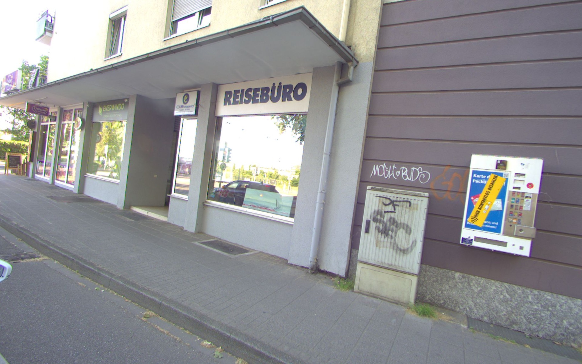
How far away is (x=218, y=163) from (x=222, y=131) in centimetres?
69

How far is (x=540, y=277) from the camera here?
133 inches

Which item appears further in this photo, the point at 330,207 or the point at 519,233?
the point at 330,207

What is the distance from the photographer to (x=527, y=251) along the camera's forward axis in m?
3.21

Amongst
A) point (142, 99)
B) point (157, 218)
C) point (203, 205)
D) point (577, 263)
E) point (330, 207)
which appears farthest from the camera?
point (142, 99)

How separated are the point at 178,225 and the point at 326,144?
436 cm

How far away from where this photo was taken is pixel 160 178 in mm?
9250

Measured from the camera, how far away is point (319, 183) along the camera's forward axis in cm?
468

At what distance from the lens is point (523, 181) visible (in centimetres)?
325

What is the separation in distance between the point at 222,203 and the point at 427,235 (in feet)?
13.3

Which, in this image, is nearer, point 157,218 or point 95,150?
point 157,218

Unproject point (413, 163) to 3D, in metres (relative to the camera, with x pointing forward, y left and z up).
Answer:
(4.03, -1.64, 0.35)

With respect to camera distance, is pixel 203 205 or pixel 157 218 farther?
pixel 157 218

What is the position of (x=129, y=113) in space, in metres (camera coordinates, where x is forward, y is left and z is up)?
(8.59, 4.69, 2.12)

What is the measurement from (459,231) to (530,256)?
0.73 m

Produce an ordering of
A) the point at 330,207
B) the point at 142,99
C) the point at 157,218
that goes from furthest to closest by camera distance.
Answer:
the point at 142,99
the point at 157,218
the point at 330,207

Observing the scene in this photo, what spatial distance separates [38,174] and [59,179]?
126 inches

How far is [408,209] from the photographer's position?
374 cm

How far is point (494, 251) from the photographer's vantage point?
135 inches

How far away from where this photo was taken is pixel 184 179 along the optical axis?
722cm

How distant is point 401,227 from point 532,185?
1421 mm

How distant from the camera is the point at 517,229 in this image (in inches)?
128

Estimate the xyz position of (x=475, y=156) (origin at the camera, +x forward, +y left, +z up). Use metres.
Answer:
(3.47, -2.12, 0.37)
